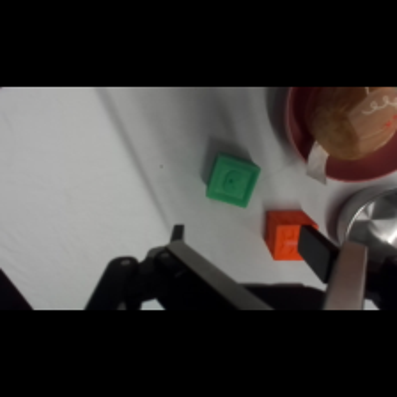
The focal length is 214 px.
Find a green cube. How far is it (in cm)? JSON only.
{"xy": [233, 180], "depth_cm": 27.6}
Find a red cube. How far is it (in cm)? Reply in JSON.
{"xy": [286, 233], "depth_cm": 29.2}
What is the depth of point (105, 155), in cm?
32.1
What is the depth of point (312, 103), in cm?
24.0
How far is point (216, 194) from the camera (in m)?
0.283
